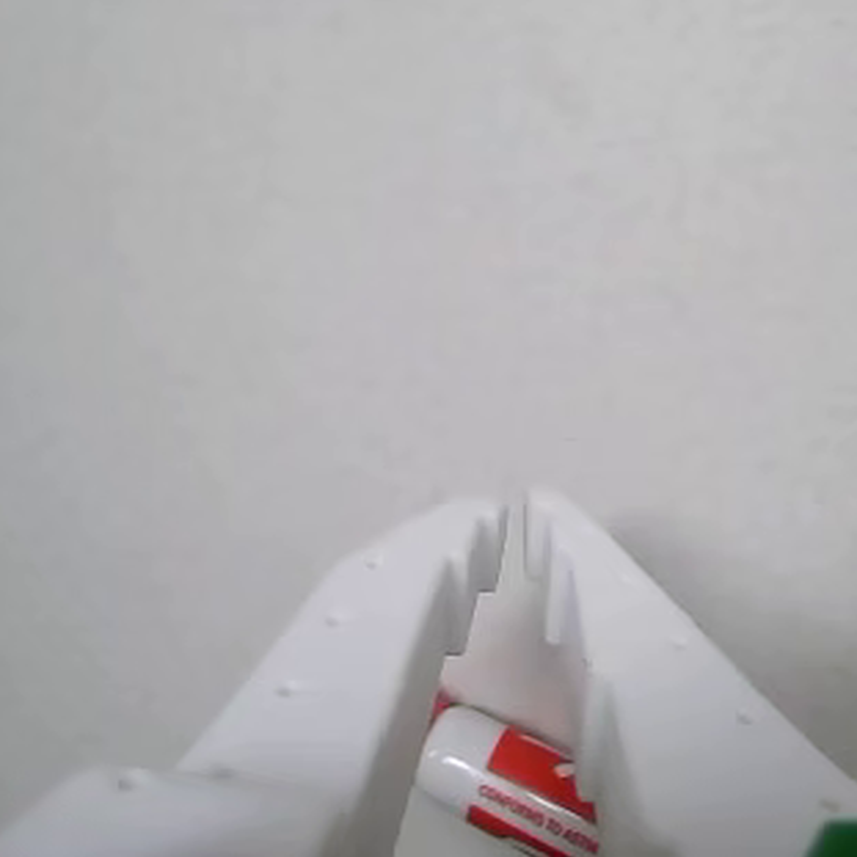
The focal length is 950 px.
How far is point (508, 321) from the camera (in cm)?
16.6
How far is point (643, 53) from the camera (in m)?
0.15
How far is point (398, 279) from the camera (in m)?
0.17
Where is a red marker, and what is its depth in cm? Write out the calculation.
Position in the image: (511, 783)
Endpoints: (488, 834), (537, 739)
Apparent size = √((537 - 488)² + (834 - 739)²) = 107 px
True size ≈ 1.8 cm
Depth = focal length × true size / apparent size = 950 × 1.8 / 107 = 16.0 cm
